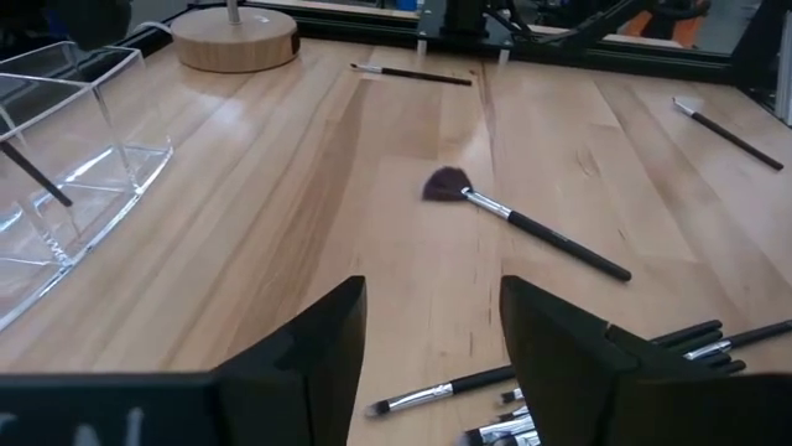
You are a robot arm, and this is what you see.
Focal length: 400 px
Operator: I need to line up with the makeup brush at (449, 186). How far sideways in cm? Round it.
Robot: 3 centimeters right.
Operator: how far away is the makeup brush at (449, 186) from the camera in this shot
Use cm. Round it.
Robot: About 30 centimeters.
